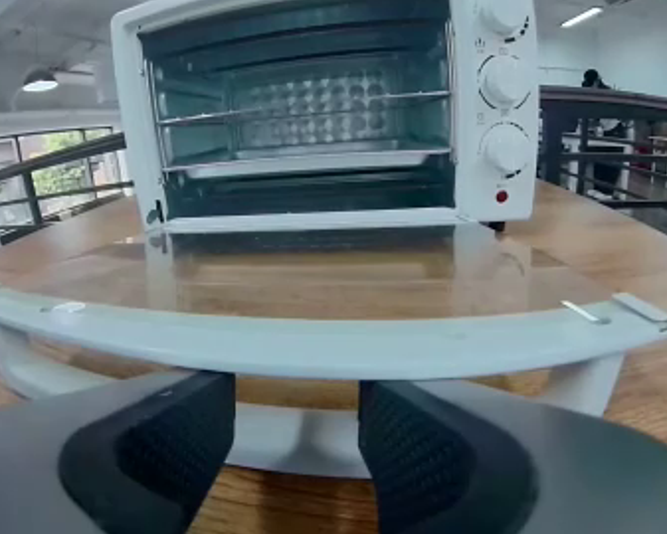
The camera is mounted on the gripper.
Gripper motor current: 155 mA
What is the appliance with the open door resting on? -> The toaster oven is resting on a wooden table.
Quick check: how far is the spot at (481,155) from the oven near (333,91) in inches? Just the number. -> 11.9
Please tell me the depth of the oven near (333,91) as seen from the camera. Use inches. Just the number. -> 17.7
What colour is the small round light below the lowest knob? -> Red.
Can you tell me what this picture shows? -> A white toaster oven with its glass door open sits on a wooden surface, with two dark gripper fingers in front of it and a railing behind.
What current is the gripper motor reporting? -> 155 mA.
